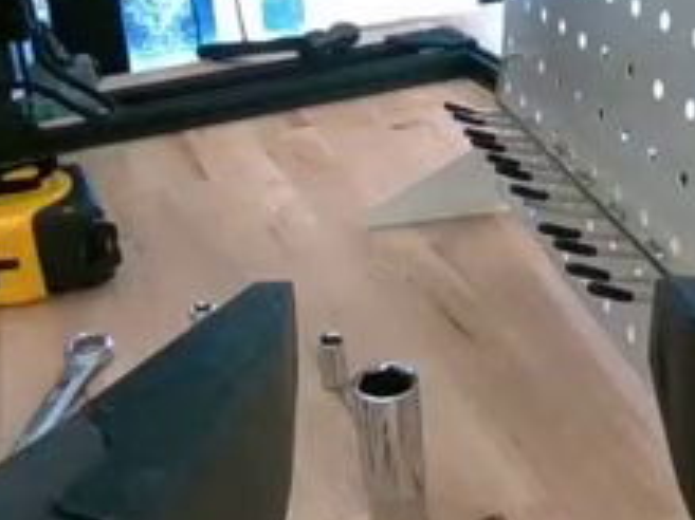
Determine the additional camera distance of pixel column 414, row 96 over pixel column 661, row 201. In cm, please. About 40.7 cm further away.
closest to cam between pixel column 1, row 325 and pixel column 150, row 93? Pixel column 1, row 325.
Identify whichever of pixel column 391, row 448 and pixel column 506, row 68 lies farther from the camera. My answer is pixel column 506, row 68.
